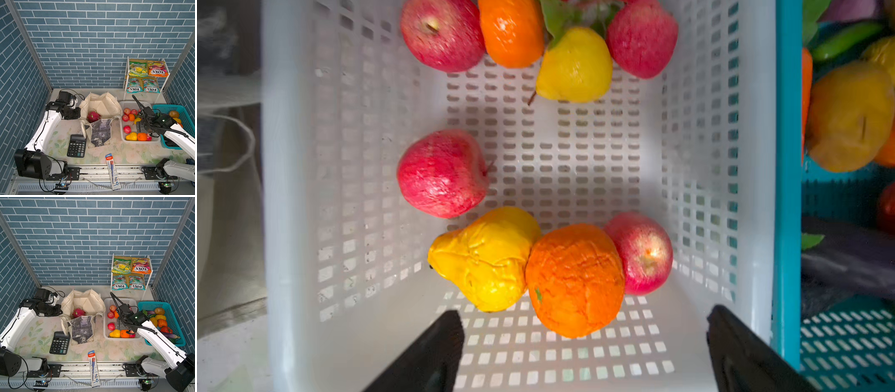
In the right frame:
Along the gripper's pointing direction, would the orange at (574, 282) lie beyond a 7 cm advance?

no

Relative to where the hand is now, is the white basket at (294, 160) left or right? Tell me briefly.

The white basket at (294, 160) is positioned to the gripper's left.

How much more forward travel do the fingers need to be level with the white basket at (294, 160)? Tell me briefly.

To be level with the white basket at (294, 160), the gripper must still advance 6.7 cm.

